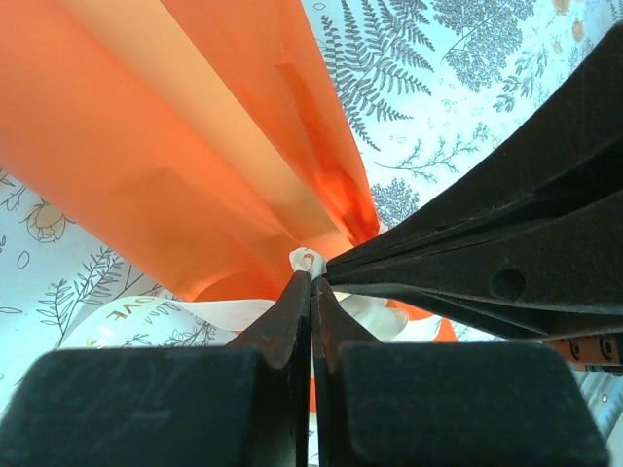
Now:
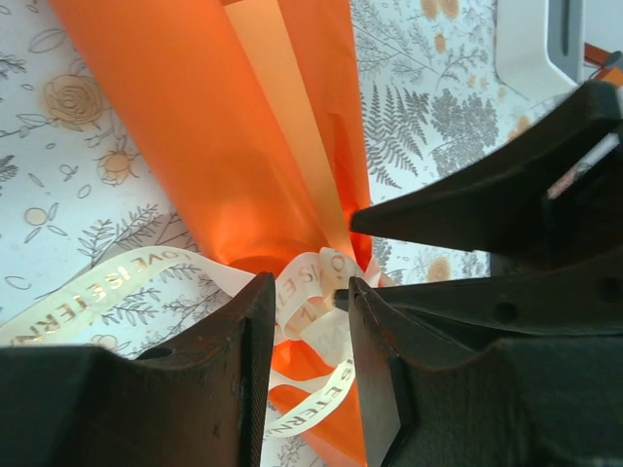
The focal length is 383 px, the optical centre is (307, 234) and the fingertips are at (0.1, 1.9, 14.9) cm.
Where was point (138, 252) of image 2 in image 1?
[110, 306]
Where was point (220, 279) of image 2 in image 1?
[199, 312]
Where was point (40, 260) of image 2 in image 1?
[5, 346]
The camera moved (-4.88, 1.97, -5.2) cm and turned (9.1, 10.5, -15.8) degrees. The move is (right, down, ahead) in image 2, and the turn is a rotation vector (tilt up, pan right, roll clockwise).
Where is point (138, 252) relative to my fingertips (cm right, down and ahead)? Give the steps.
Same point in image 1: (110, 306)
Lens distortion: small
With the camera's turn undone = (110, 306) rotated by (-9.1, -10.5, 15.8) degrees = (-22, 307)
Parallax in x = -22 − 138 = -160 px
Pixels from centre = -22 − 307 = -329 px
Depth = (focal length × move right − pixels from centre × move ahead) ÷ parallax = (383 × (-4.88) − (-329) × (-5.2)) ÷ (-160) = (-1869.04 − 1710.8) ÷ (-160) = -3579.84 ÷ (-160) = 22.4 cm
Right of the camera = (x − centre x) × depth ÷ focal length = (138 − 307) × 22.4 ÷ 383 = -9.9 cm
Down from the camera = (y − centre y) × depth ÷ focal length = (252 − 234) × 22.4 ÷ 383 = 1.1 cm
Offset = (right, down, depth) − fingertips = (-9.9, 1.1, 22.4) − (0.1, 1.9, 14.9) = (-10.0, -0.8, 7.5) cm
Is that point where the fingertips would close? no
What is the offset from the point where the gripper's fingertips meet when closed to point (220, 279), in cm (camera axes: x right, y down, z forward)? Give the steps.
Same point in image 1: (199, 312)
Lens distortion: small
With the camera's turn undone = (199, 312) rotated by (-9.1, -10.5, 15.8) degrees = (83, 339)
Parallax in x = 83 − 220 = -137 px
Pixels from centre = 83 − 307 = -224 px
Depth = (focal length × move right − pixels from centre × move ahead) ÷ parallax = (383 × (-4.88) − (-224) × (-5.2)) ÷ (-137) = (-1869.04 − 1164.8) ÷ (-137) = -3033.84 ÷ (-137) = 22.1 cm
Right of the camera = (x − centre x) × depth ÷ focal length = (220 − 307) × 22.1 ÷ 383 = -5.0 cm
Down from the camera = (y − centre y) × depth ÷ focal length = (279 − 234) × 22.1 ÷ 383 = 2.6 cm
Offset = (right, down, depth) − fingertips = (-5.0, 2.6, 22.1) − (0.1, 1.9, 14.9) = (-5.1, 0.7, 7.2) cm
Is that point where the fingertips would close? no
